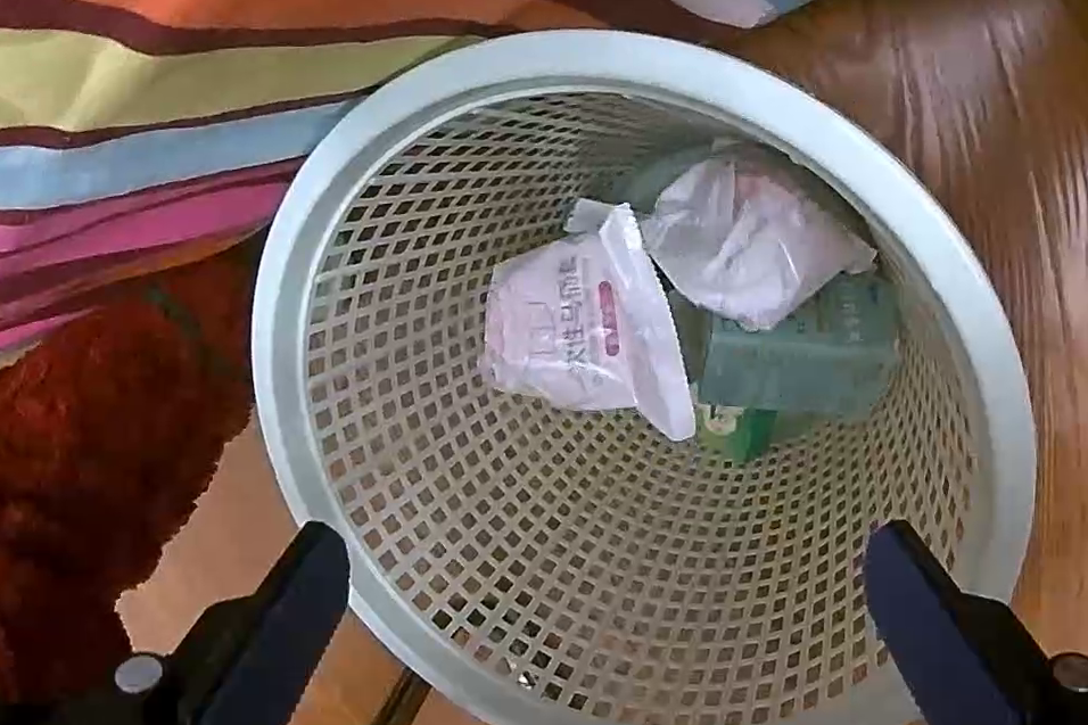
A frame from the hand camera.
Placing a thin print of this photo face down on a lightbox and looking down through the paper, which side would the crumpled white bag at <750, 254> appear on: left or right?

left

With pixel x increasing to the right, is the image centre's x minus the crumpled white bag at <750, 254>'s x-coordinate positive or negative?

negative

